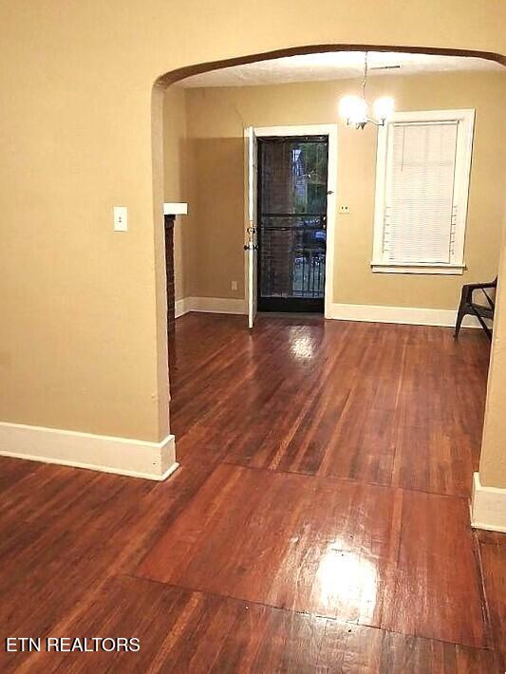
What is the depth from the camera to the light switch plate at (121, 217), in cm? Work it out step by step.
Edge pixels: (120, 206), (120, 232)
True size across the line of sight ≈ 11.6 cm
Size in the image = 232 − 206 = 26 px
Focal length ≈ 580 px
Depth = focal length × true size ÷ size in the image = 580 × 11.6 ÷ 26 = 258.8 cm
